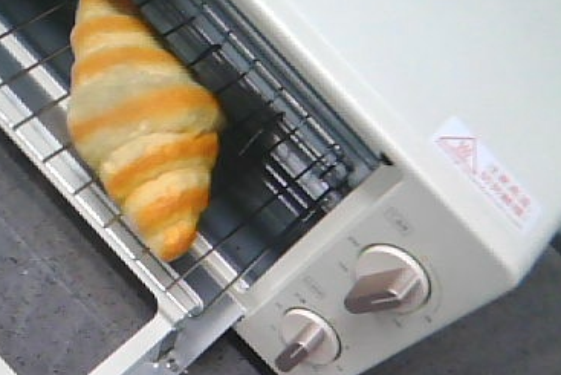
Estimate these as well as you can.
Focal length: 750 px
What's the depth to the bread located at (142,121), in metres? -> 0.362
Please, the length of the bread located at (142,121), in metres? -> 0.121
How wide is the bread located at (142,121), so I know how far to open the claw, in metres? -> 0.066
